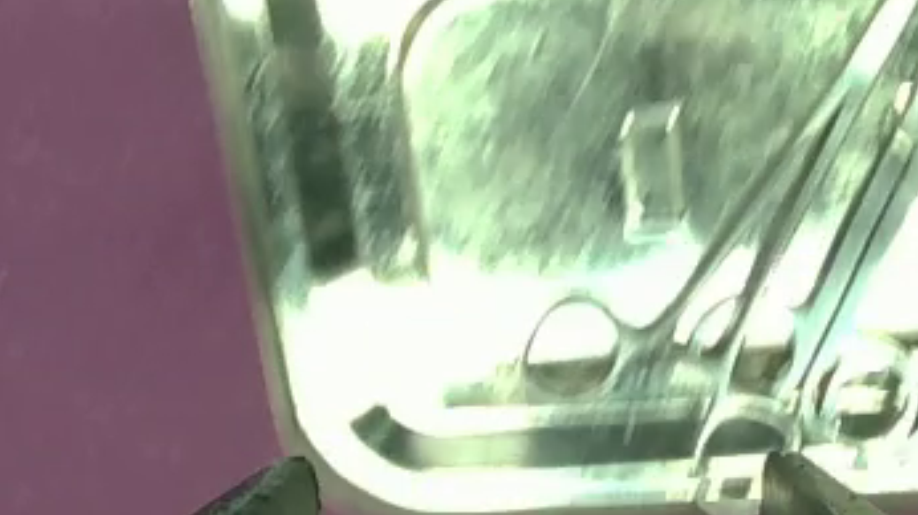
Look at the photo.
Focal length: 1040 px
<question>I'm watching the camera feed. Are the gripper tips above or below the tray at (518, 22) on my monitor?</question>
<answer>The gripper tips appear below the tray at (518, 22) in the picture.</answer>
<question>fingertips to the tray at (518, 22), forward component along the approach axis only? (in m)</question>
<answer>0.114 m more.</answer>
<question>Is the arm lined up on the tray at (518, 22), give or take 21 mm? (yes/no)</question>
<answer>yes</answer>
